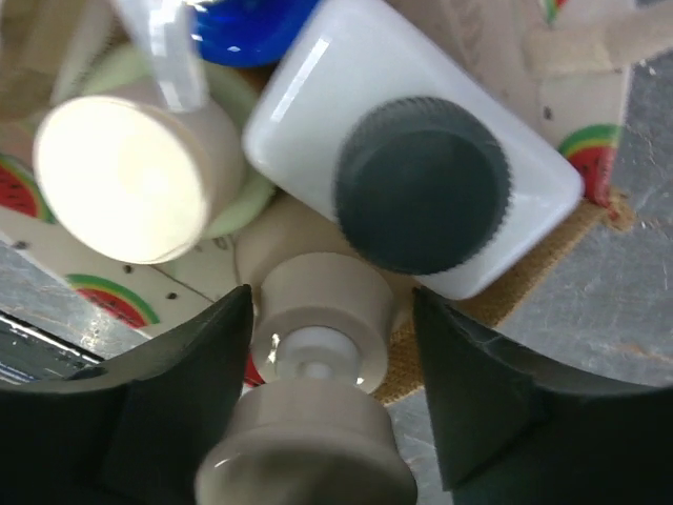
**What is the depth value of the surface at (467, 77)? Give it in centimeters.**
8.7

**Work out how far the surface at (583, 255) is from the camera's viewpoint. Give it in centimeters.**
28.0

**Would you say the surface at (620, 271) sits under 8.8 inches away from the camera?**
No.

